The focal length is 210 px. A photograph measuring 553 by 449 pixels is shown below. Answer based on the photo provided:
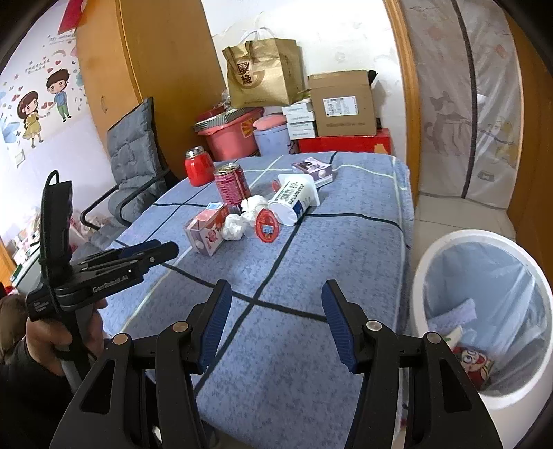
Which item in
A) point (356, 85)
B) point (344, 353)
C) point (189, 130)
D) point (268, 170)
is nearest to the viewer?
point (344, 353)

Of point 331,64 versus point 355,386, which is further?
point 331,64

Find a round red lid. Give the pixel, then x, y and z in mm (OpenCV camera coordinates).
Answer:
[267,225], at (-10, -10, 300)

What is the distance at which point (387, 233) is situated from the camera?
0.827 ft

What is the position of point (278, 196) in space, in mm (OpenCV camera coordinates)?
(5, -52, 300)

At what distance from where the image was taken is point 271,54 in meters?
0.600

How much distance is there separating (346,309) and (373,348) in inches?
1.00

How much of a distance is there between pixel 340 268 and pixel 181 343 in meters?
0.194

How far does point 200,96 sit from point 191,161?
0.635 metres

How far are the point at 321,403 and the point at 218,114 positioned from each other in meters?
1.069

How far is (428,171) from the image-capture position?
1010mm

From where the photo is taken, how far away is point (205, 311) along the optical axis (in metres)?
0.088

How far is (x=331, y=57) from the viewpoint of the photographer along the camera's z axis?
67.6cm

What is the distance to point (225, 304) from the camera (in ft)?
0.346

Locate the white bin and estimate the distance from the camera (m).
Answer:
[449,241], 0.207 m

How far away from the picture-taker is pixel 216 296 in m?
0.099

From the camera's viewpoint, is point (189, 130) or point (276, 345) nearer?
point (276, 345)

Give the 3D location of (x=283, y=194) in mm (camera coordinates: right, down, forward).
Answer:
(12, -53, 296)

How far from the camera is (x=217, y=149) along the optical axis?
0.930 metres
